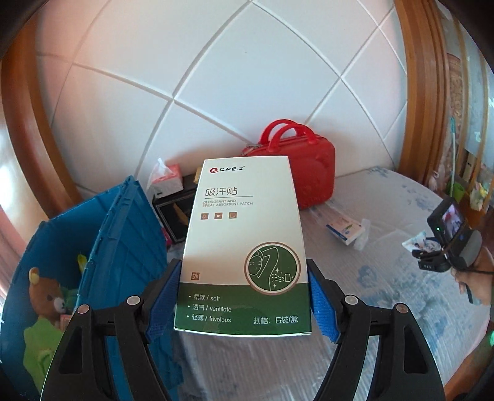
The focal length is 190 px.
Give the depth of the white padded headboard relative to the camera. approx. 45.8 cm
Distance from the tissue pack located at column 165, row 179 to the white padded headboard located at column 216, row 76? approx. 34.1 cm
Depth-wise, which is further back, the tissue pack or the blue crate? the tissue pack
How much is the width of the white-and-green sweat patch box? approx. 7.6 cm
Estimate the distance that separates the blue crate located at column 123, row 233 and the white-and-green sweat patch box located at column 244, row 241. approx. 24.9 cm
